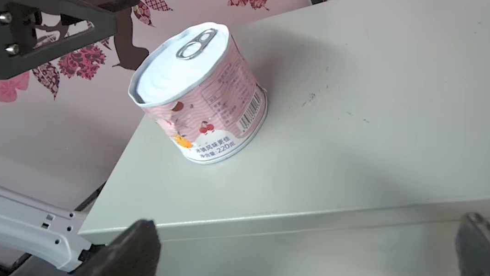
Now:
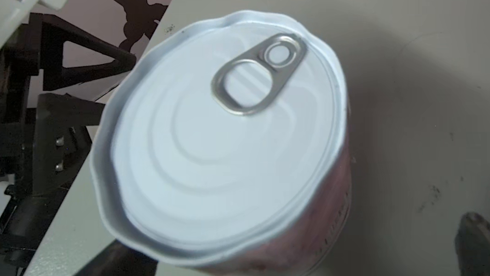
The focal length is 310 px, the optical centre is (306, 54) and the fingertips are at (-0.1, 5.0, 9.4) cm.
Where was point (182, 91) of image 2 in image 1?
[164, 60]
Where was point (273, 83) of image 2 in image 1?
[201, 46]
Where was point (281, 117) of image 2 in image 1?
[203, 56]
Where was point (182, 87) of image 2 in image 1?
[164, 59]
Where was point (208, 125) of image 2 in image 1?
[173, 66]
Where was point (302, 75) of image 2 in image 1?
[214, 40]
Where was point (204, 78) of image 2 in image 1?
[173, 53]
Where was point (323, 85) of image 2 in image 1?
[221, 40]
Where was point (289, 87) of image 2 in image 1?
[208, 45]
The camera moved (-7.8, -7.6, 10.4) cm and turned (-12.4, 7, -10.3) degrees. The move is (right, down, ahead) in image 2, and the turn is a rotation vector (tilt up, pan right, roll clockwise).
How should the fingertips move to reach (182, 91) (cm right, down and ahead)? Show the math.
Same point in image 1: (164, 60)
Lens distortion: small
Without the rotation = (164, 60) rotated by (12.4, -7, 10.3) degrees = (118, -42)
Disparity in y = -42 - 91 = -133 px
Pixels from centre = -42 - 54 = -96 px
Depth = (focal length * move down - pixels from centre * move ahead) / disparity = (310 * (-7.6) - (-96) * 10.4) / (-133) = (-2356 - (-998.4)) / (-133) = -1357.6 / (-133) = 10.2 cm
Right of the camera = (x - centre x) * depth / focal length = (182 - 306) * 10.2 / 310 = -4.1 cm
Down from the camera = (y - centre y) * depth / focal length = (91 - 54) * 10.2 / 310 = 1.2 cm
From the fingertips = (right, down, depth) - fingertips = (-4.1, 1.2, 10.2) - (-0.1, 5.0, 9.4) = (-4.0, -3.8, 0.8) cm
Between the fingers? no
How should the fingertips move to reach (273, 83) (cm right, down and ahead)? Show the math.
Same point in image 1: (201, 46)
Lens distortion: small
Without the rotation = (201, 46) rotated by (12.4, -7, 10.3) degrees = (162, -49)
Disparity in y = -49 - 83 = -132 px
Pixels from centre = -49 - 54 = -103 px
Depth = (focal length * move down - pixels from centre * move ahead) / disparity = (310 * (-7.6) - (-103) * 10.4) / (-132) = (-2356 - (-1071.2)) / (-132) = -1284.8 / (-132) = 9.7 cm
Right of the camera = (x - centre x) * depth / focal length = (273 - 306) * 9.7 / 310 = -1.0 cm
Down from the camera = (y - centre y) * depth / focal length = (83 - 54) * 9.7 / 310 = 0.9 cm
From the fingertips = (right, down, depth) - fingertips = (-1.0, 0.9, 9.7) - (-0.1, 5.0, 9.4) = (-0.9, -4.1, 0.3) cm
Between the fingers? no
